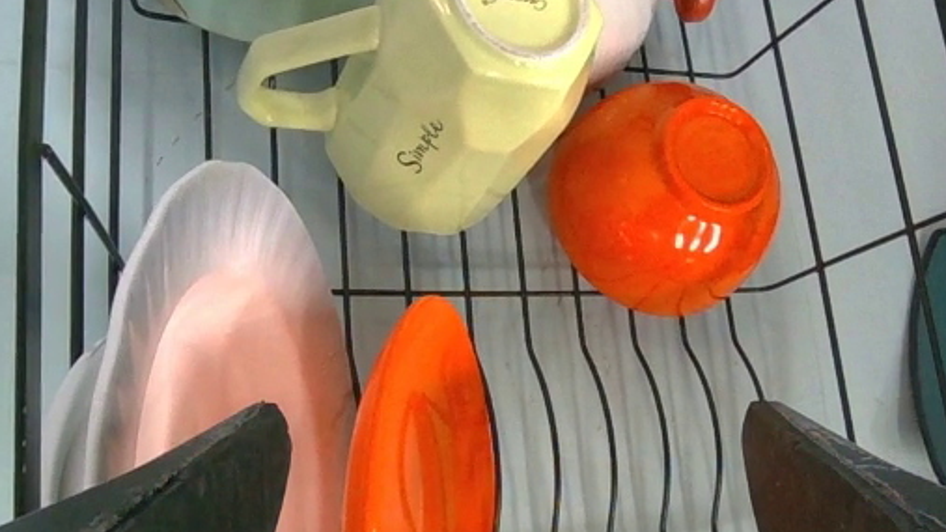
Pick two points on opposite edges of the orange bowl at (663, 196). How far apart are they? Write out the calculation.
True size ≈ 9.8 cm
Edges: (599, 291), (728, 99)
Size in the image = sqrt((728 - 599)^2 + (291 - 99)^2) = 231 px
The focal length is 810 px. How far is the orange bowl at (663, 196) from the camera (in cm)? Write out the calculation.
Depth = focal length * true size / size in the image = 810 * 9.8 / 231 = 34.4 cm
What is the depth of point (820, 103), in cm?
47.6
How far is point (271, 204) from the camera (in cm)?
23.3
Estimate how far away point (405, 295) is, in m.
0.337
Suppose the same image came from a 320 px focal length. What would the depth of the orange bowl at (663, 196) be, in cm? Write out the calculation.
Depth = focal length * true size / size in the image = 320 * 9.8 / 231 = 13.6 cm
